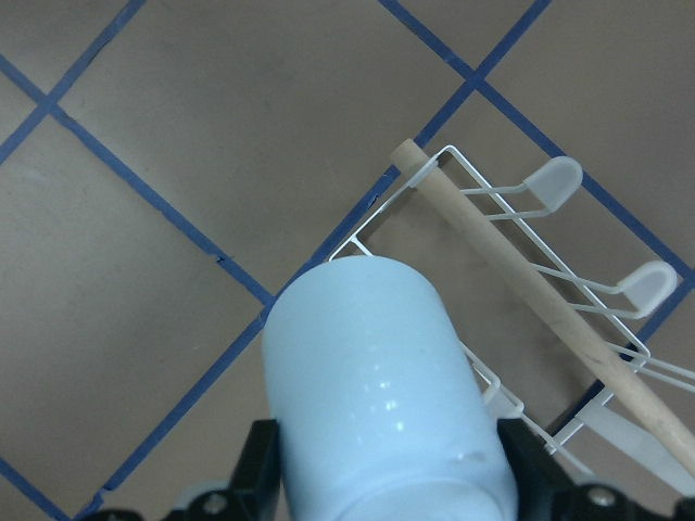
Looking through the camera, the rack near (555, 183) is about 244 mm away.
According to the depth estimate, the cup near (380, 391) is 142 mm from the camera.
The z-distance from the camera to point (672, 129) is 395 mm.
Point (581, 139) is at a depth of 397 mm.
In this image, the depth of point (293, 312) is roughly 177 mm.
